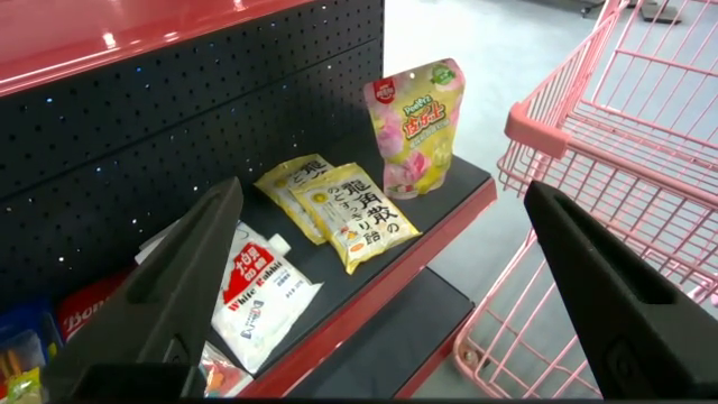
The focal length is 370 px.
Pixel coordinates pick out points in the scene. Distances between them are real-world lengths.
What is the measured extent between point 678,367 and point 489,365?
0.927 metres

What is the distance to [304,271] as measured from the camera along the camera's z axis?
0.532m

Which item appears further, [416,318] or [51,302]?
[416,318]

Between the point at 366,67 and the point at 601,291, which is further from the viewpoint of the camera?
the point at 366,67

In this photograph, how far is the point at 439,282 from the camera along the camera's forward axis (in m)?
0.949

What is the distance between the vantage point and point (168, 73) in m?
0.495

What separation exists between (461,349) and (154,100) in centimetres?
76.5

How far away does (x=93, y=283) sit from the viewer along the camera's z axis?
0.547m

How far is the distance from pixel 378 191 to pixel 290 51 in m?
0.269

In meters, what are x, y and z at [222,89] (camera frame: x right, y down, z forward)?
(-0.211, -0.179, 0.554)

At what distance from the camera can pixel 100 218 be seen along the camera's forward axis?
0.520 meters

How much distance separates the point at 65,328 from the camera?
500mm

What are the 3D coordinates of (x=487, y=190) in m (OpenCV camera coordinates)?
(0.221, -0.033, 0.664)

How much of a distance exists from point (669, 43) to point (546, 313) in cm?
250.1

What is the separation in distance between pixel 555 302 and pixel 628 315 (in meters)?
1.101

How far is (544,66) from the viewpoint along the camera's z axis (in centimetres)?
217.9

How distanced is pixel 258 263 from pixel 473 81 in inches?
73.40

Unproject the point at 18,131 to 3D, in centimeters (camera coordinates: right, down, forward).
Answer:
(-39.1, -8.7, 41.9)

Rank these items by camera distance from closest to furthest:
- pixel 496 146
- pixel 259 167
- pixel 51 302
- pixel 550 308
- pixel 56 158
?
pixel 56 158, pixel 51 302, pixel 259 167, pixel 550 308, pixel 496 146

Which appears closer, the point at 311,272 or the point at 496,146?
the point at 311,272

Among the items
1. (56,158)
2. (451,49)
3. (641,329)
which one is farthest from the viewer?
(451,49)

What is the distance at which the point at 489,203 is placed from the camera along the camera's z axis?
0.676 m

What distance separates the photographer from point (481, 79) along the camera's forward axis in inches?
80.66
